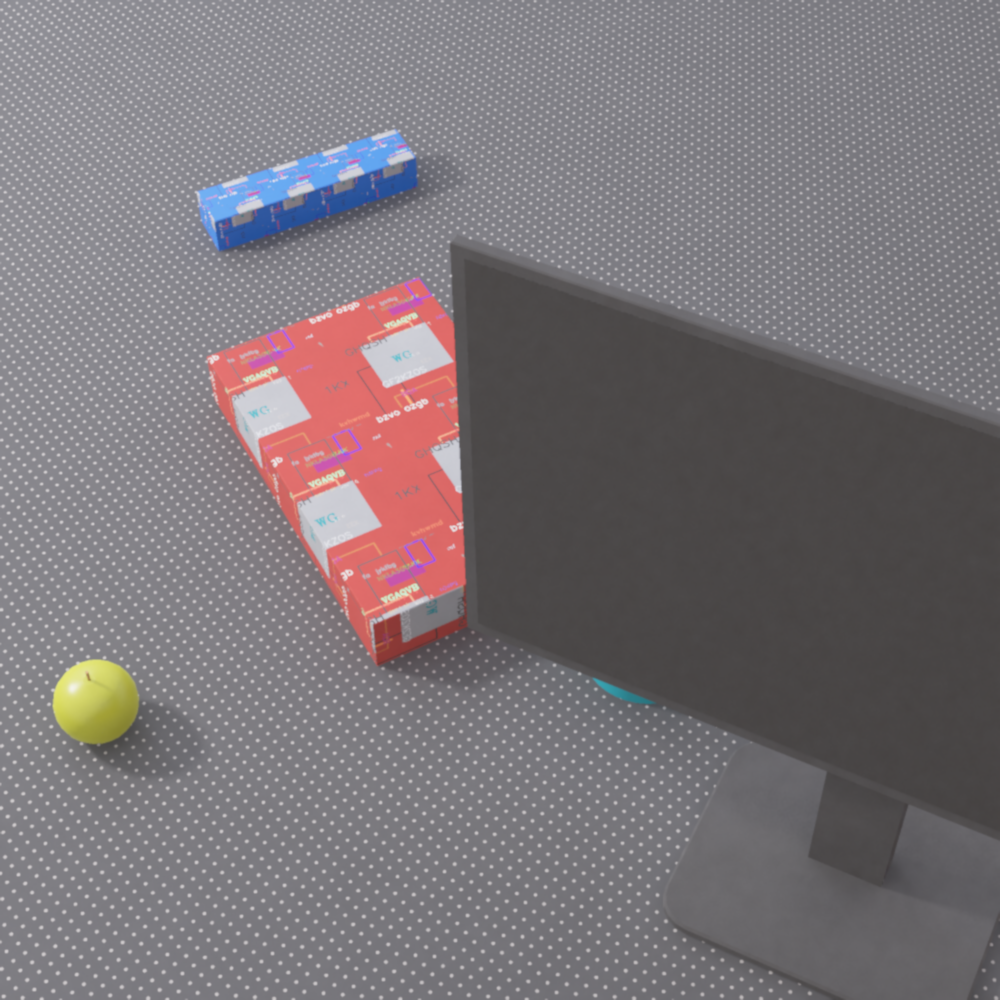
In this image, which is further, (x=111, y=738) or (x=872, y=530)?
(x=111, y=738)

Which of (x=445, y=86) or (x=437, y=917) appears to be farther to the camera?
(x=445, y=86)

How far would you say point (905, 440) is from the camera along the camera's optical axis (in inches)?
39.33

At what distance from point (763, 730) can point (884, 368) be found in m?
0.535

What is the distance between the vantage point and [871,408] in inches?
39.13

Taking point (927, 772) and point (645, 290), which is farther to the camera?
point (645, 290)

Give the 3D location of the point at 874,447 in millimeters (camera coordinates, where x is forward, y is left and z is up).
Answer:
(1014, -201, 28)

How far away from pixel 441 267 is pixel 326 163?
0.519ft

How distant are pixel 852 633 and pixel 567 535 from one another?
0.189 metres

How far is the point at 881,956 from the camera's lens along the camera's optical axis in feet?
4.290

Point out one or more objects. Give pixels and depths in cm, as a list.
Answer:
- box (363, 456): 155.1 cm

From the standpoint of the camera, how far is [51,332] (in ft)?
5.665

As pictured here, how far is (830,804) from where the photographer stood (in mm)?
1296

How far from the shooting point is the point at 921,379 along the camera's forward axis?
1.674 metres

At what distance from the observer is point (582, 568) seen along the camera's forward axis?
3.993 ft

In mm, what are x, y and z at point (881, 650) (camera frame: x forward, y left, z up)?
(1134, -229, -90)

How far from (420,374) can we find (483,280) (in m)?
0.549

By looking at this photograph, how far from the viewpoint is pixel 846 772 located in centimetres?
124.3
